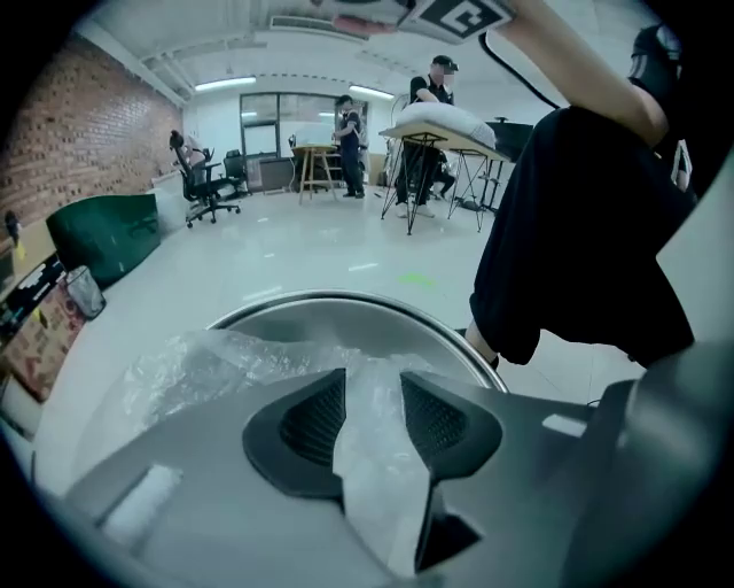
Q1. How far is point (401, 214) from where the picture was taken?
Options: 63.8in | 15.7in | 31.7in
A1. 63.8in

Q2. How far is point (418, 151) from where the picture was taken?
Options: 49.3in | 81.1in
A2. 49.3in

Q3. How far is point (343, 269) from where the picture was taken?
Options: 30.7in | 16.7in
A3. 30.7in

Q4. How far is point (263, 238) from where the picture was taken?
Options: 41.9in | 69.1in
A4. 41.9in

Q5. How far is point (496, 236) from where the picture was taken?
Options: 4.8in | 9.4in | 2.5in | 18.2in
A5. 9.4in

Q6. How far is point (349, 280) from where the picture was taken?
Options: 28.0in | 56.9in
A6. 28.0in

